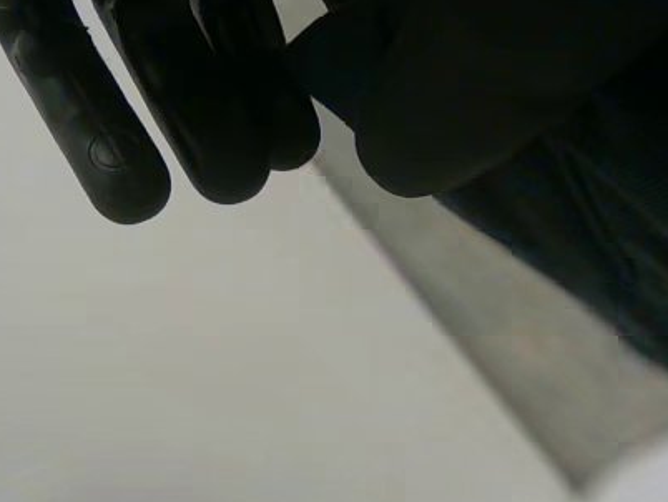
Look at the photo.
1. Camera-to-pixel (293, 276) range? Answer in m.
roughly 0.529 meters
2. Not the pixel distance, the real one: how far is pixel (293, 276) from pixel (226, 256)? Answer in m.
roughly 0.061 meters
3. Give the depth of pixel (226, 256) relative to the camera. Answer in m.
roughly 0.497 meters
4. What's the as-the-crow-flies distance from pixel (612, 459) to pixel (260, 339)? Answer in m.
roughly 0.341 meters
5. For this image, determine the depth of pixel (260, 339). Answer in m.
roughly 0.479 meters
